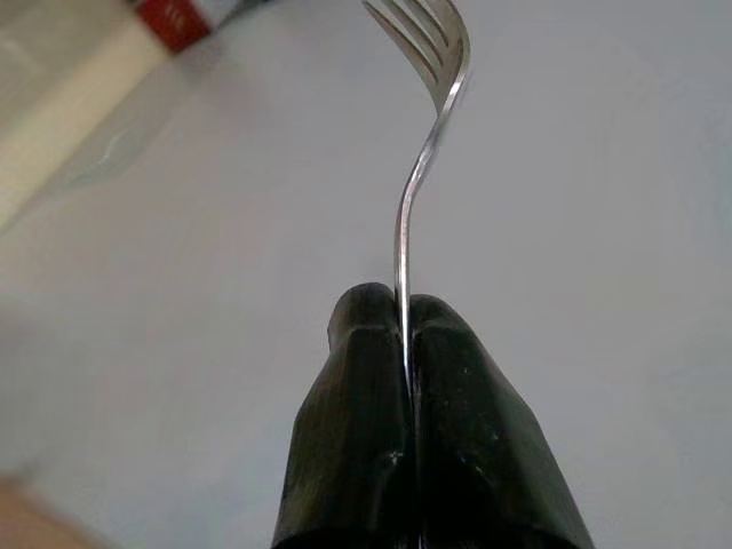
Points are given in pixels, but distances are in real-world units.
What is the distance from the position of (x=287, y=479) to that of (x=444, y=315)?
0.122ft

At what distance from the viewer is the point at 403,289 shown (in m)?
0.092

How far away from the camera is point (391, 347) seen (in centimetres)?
7.3

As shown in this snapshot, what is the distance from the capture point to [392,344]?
0.243 feet

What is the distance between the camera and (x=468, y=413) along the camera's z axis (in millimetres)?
61

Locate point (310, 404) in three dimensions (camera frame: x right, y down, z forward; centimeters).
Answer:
(-0.8, 2.0, 6.7)

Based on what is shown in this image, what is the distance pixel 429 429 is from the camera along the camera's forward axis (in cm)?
6.2

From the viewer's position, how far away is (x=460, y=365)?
6.8cm

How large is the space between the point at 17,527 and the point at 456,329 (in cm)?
22.0

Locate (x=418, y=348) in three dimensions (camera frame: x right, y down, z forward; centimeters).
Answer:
(0.8, 1.3, 7.4)

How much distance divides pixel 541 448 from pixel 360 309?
3.7cm

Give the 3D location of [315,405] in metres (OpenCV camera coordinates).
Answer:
(-0.008, 0.019, 0.066)

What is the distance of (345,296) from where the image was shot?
91mm

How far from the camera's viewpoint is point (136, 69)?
0.869 meters

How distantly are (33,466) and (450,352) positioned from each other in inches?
9.31

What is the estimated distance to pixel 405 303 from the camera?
0.285ft

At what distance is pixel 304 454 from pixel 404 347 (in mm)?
24
